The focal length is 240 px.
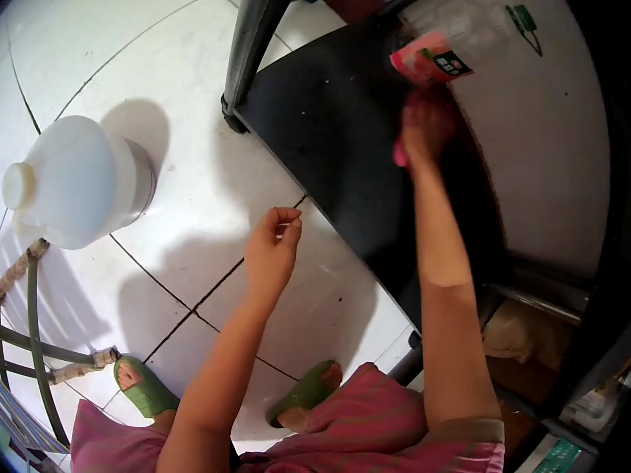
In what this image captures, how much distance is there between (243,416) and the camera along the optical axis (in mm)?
963

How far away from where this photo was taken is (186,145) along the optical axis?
36.0 cm

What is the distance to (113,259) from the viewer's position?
33.3 cm

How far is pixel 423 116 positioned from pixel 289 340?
565mm

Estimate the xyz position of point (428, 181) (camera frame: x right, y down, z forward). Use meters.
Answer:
(0.178, -0.086, 0.347)

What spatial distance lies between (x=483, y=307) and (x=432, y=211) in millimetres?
640

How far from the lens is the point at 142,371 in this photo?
0.367 metres

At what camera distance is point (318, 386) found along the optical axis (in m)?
0.520

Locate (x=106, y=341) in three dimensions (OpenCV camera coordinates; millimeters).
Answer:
(-450, 234, 342)

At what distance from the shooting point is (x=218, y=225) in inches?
16.05

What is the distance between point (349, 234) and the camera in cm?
40.6

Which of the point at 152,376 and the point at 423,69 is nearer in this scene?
the point at 423,69

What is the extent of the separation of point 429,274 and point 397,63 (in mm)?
351

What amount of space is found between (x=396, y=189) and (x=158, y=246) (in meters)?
0.440

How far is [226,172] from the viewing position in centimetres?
39.9

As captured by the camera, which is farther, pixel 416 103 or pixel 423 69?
pixel 416 103

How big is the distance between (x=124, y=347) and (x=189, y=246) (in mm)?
293

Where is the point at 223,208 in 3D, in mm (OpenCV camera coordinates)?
(-163, -50, 406)

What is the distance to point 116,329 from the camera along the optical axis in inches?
13.85

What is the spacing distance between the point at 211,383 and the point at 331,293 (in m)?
0.351
